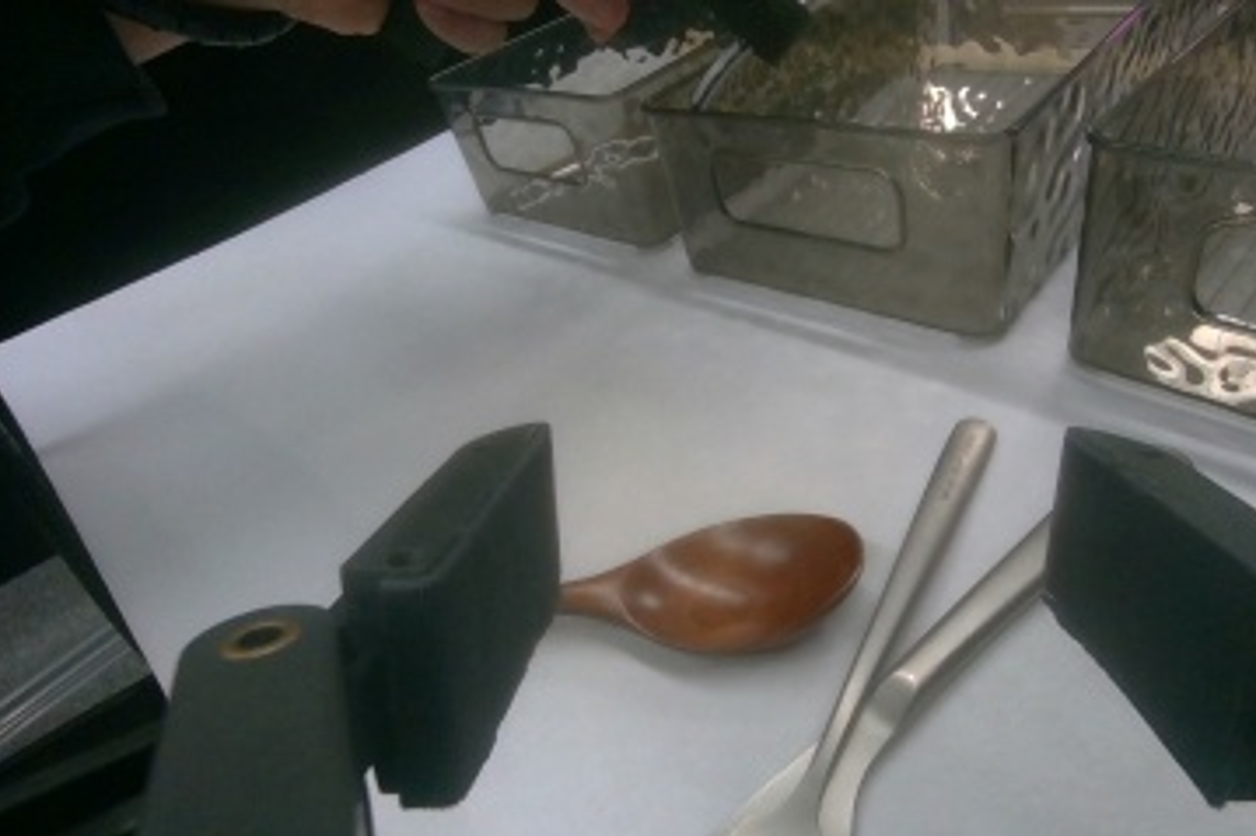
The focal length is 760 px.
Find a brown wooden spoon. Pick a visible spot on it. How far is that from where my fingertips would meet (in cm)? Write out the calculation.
Where the fingertips would meet: pixel (793, 464), depth ≈ 11.2 cm
Brown wooden spoon: pixel (732, 589), depth ≈ 19.3 cm
Forward = object depth - fingertip depth = 19.3 - 11.2 = 8.1 cm
Right of the fingertips ≈ -0.9 cm
Down from the fingertips ≈ 3.6 cm
Straight-line distance = √(forward² + right² + down²) = √(8.1² + (-0.9)² + 3.6²) = 8.9 cm
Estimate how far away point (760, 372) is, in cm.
28.5
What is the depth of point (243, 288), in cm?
43.3
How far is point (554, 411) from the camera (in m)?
0.293
